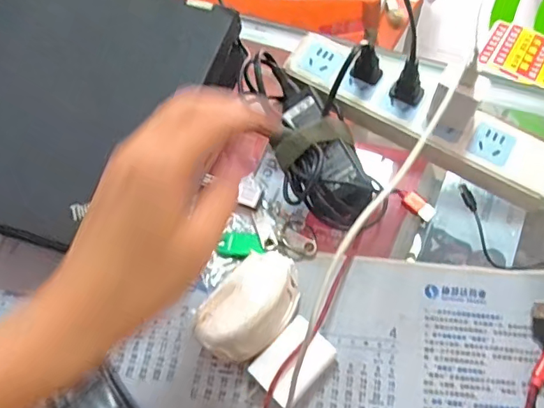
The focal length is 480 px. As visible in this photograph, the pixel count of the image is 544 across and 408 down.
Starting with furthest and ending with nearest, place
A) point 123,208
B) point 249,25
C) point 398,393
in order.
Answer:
point 249,25 > point 398,393 > point 123,208

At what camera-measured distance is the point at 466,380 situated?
13.40 inches

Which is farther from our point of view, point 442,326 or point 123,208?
point 442,326

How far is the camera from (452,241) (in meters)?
0.534

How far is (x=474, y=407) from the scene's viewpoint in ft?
1.091

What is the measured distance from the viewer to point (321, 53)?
434 mm

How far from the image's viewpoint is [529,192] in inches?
14.38

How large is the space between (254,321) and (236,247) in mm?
81

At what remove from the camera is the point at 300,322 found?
13.91 inches

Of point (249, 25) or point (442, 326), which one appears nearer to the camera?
point (442, 326)

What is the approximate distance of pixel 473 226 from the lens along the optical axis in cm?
53.1

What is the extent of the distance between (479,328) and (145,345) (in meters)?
0.251

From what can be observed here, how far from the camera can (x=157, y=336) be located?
14.71 inches

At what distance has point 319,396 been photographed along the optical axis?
0.345 m

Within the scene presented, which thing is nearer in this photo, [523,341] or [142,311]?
[142,311]

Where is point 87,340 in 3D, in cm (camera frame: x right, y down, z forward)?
(-7.3, 5.4, 20.2)

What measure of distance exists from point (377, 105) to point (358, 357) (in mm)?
207

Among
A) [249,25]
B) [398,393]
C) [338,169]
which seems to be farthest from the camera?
[249,25]

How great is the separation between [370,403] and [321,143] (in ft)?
0.645

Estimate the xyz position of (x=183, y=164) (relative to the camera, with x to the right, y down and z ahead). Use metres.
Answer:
(-0.036, -0.017, 0.206)

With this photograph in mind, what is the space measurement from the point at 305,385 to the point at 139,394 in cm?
12.3

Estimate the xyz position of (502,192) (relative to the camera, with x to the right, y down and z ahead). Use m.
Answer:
(0.187, -0.010, 0.376)

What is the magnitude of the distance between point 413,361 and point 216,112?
24.0cm
